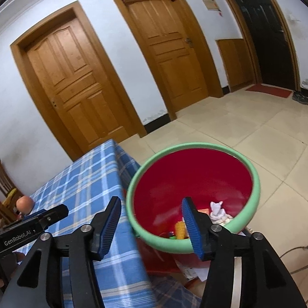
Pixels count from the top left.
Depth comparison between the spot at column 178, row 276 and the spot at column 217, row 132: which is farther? spot at column 217, row 132
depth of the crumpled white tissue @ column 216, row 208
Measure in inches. 14.2
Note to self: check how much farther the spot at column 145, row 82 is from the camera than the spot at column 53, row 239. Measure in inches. 58.1
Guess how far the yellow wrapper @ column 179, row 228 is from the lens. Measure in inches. 14.7
